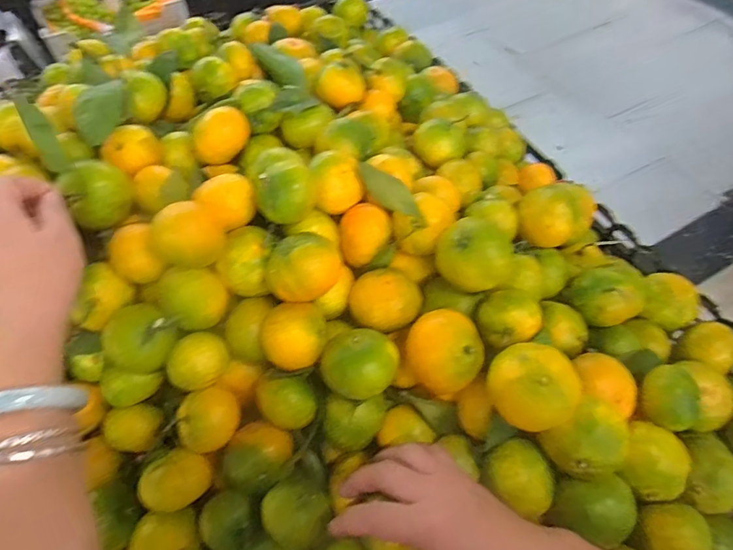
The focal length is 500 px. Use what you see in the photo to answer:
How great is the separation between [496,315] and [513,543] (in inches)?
6.31

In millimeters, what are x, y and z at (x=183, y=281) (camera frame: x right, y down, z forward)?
(-146, 5, 396)

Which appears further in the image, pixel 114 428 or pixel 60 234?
pixel 114 428

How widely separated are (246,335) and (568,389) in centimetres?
24.7

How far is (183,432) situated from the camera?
40.1 centimetres

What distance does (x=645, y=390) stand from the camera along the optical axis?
1.369 feet

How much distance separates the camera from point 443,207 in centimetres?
44.7

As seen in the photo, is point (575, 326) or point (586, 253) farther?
point (586, 253)

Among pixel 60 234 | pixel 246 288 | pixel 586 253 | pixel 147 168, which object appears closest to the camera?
pixel 60 234

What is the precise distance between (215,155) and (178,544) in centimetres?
33.3

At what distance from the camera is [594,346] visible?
451 mm

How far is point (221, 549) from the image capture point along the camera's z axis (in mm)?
393

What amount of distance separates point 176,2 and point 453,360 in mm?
2477

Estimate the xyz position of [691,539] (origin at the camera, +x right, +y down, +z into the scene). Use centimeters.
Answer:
(24.4, 19.9, 37.4)

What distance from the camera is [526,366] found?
0.34 metres

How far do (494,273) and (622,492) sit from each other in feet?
0.61

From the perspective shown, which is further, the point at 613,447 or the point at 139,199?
the point at 139,199

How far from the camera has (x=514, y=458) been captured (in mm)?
374

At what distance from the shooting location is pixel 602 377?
410mm

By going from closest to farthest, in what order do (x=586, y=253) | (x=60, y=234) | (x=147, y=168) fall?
(x=60, y=234) → (x=147, y=168) → (x=586, y=253)

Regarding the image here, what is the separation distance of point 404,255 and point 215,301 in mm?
169

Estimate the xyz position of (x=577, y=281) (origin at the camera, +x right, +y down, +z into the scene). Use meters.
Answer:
(0.196, 0.006, 0.462)

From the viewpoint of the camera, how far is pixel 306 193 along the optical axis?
40.6cm
